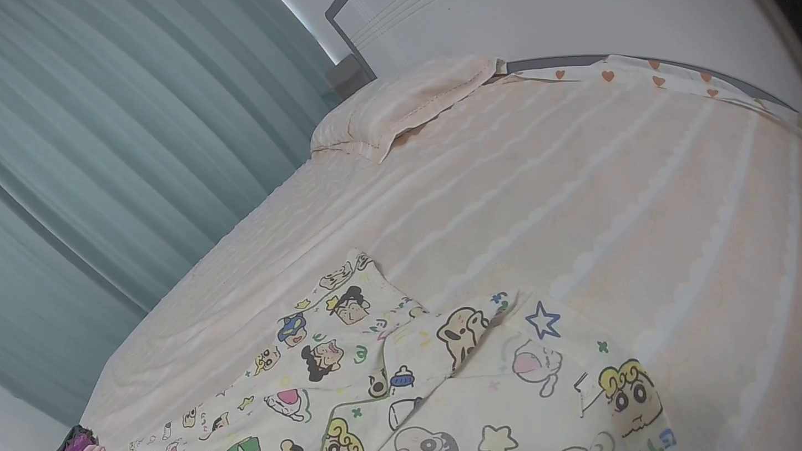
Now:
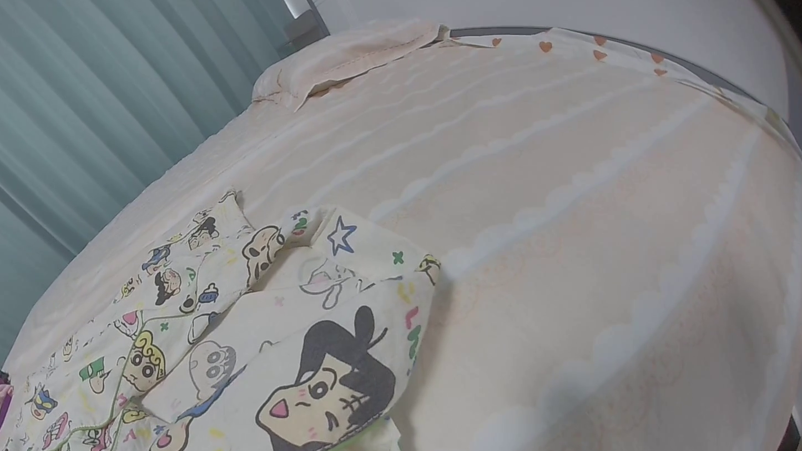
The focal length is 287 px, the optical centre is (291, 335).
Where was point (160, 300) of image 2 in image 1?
[314, 376]
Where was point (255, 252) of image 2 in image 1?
[453, 335]
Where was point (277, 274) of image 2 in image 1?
[477, 355]
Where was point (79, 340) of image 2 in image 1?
[206, 413]
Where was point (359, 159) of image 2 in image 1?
[504, 224]
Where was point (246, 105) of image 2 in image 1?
[304, 154]
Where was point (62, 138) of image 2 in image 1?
[127, 199]
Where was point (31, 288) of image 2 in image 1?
[103, 342]
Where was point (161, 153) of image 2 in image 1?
[225, 208]
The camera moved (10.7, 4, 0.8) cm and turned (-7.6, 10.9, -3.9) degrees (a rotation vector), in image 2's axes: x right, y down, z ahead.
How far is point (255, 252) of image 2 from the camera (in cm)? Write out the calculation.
Match in image 1: (453, 335)
Lens distortion: too large to triangulate
Depth ≈ 20.3 cm
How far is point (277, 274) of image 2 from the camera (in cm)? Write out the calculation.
Match in image 1: (477, 355)
Lens distortion: too large to triangulate
Depth ≈ 19.4 cm
